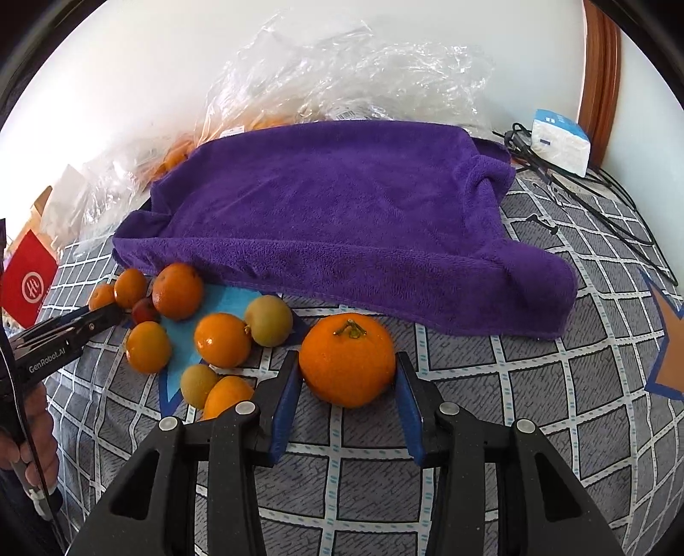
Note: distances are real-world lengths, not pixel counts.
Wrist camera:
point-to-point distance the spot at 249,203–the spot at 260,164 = 89 millimeters
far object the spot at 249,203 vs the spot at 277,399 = the spot at 249,203
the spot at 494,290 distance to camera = 114 millimeters
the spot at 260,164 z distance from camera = 273 millimeters
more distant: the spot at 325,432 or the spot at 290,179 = the spot at 290,179
